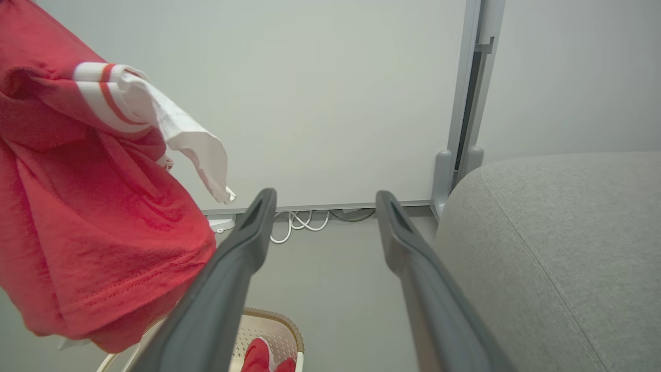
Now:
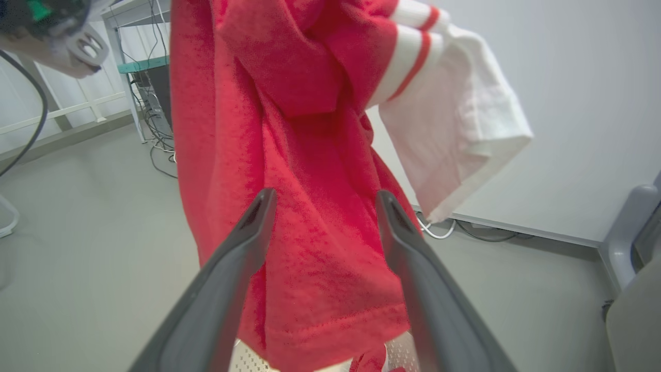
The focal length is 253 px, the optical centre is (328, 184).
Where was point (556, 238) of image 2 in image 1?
[400, 205]
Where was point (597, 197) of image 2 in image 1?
[415, 166]
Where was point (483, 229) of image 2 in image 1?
[352, 212]
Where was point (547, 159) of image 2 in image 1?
[374, 145]
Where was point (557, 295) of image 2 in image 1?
hidden
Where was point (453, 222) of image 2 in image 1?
[327, 213]
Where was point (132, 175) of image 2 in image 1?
out of view
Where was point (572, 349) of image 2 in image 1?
hidden
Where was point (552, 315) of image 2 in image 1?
hidden
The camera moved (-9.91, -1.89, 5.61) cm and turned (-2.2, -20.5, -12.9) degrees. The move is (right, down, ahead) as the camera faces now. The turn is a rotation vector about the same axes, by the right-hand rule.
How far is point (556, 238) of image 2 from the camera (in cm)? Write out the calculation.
Match in image 1: (400, 205)
Lens distortion: too large to triangulate
Depth by eye: about 59.4 cm
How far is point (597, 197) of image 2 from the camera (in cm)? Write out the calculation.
Match in image 1: (415, 166)
Lens distortion: too large to triangulate
Depth by eye: about 51.2 cm
